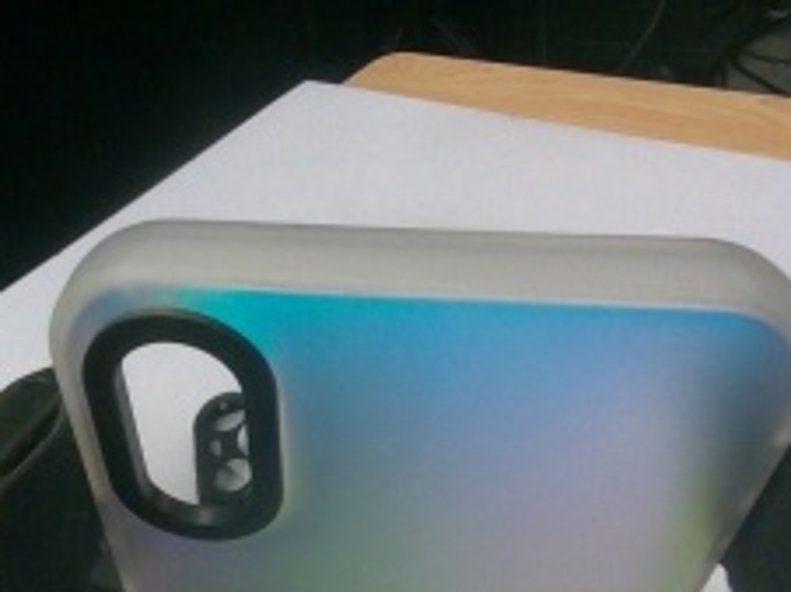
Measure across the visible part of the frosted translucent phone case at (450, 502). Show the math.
True span ≈ 6.6 cm
Endpoints: (103, 502), (750, 502)
Span in pixels = 750 - 103 = 647 px
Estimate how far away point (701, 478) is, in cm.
7.4
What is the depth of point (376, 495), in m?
0.077
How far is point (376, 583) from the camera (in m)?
0.084
